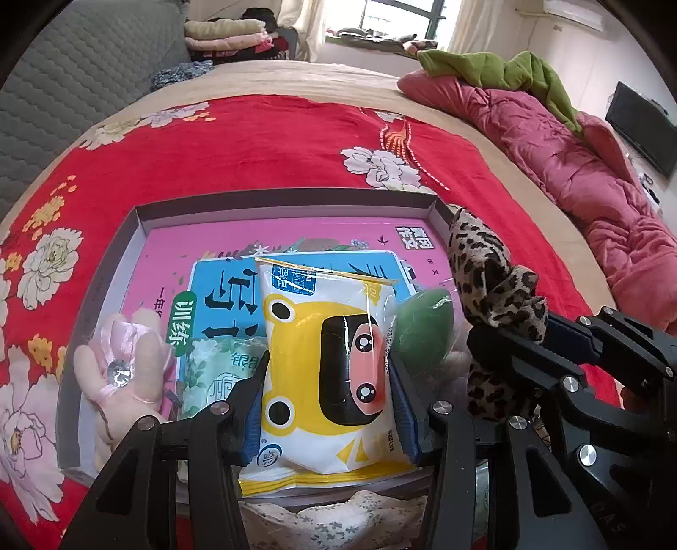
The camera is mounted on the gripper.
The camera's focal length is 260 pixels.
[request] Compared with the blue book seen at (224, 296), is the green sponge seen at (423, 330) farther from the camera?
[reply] Nope.
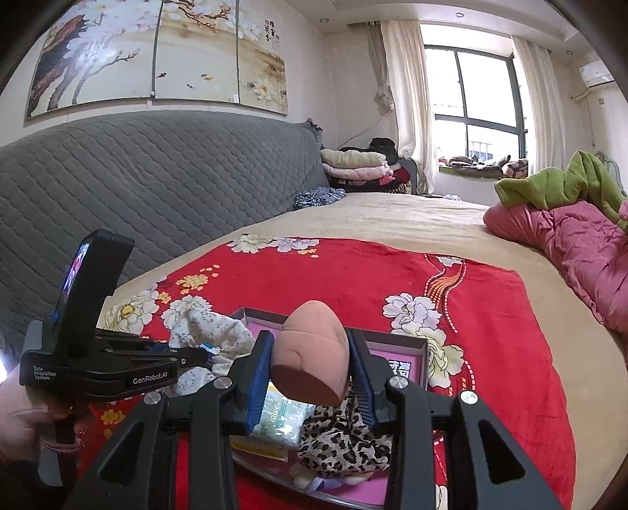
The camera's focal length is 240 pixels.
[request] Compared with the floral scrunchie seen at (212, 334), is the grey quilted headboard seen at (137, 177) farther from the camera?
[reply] Yep.
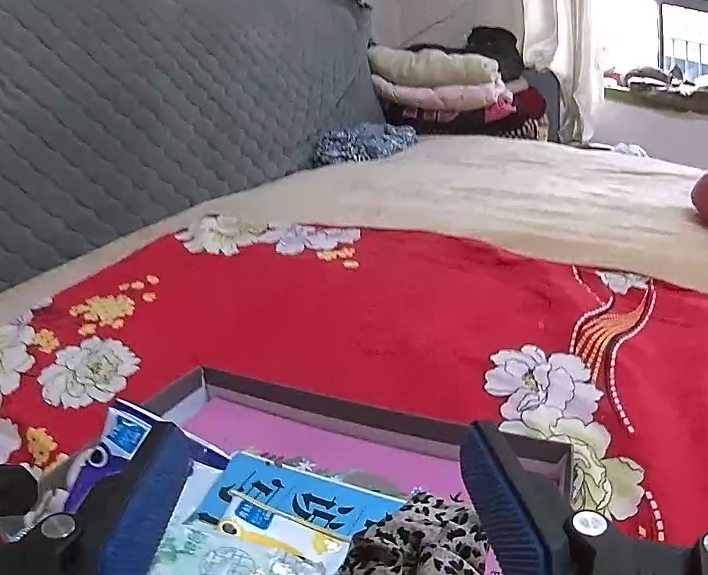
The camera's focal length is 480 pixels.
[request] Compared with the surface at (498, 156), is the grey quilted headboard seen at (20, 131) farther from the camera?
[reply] Nope.
